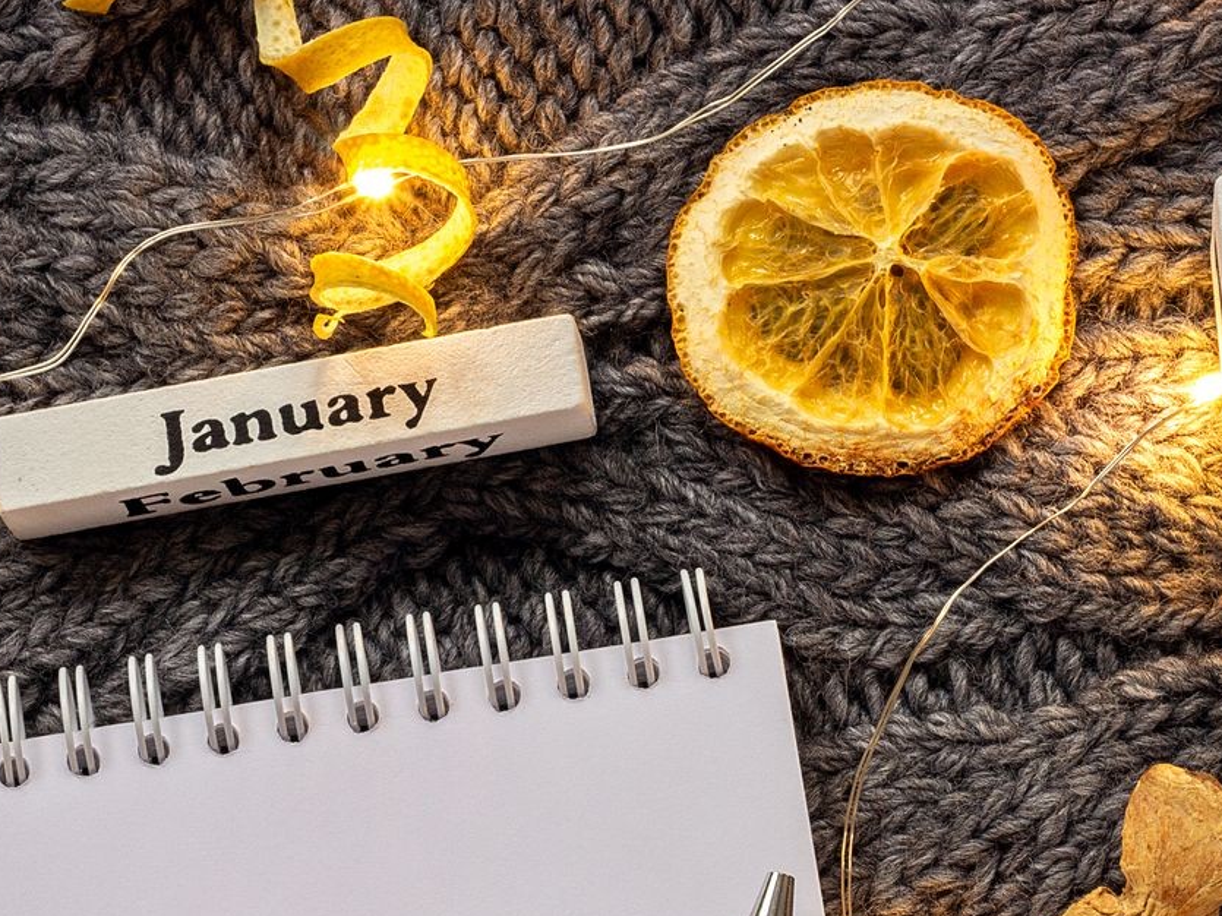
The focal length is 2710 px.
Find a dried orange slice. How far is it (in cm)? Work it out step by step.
Location: (875, 278)
Edge pixels: (679, 353), (1067, 205)
Size in the image = sqrt((1067 - 679)^2 + (353 - 205)^2) = 415 px
Actual size ≈ 6.2 cm
Depth = focal length * actual size / size in the image = 2710 * 6.2 / 415 = 40.5 cm
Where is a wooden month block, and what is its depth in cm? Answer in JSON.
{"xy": [294, 426], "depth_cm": 40.2}
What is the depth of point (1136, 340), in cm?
41.4
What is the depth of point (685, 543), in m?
0.410
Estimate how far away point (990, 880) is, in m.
0.406
